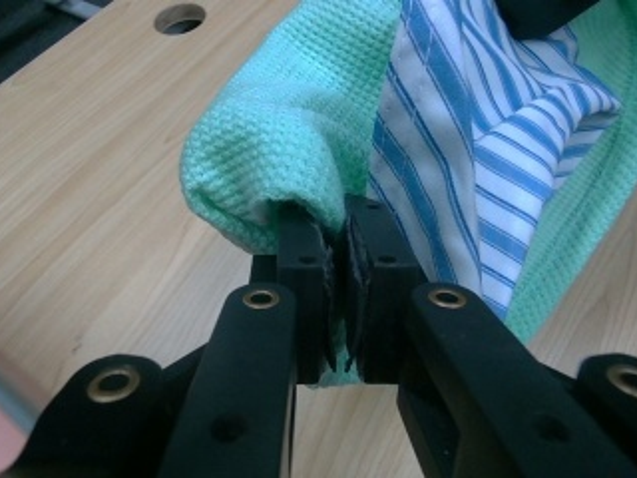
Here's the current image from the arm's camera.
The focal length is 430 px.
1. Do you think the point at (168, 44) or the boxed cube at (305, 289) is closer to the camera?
Boxed cube not visible
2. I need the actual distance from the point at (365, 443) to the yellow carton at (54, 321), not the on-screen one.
No yellow carton visible
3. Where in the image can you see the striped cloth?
(474, 150)
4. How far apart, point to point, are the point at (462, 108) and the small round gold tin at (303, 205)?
Small round gold tin not visible
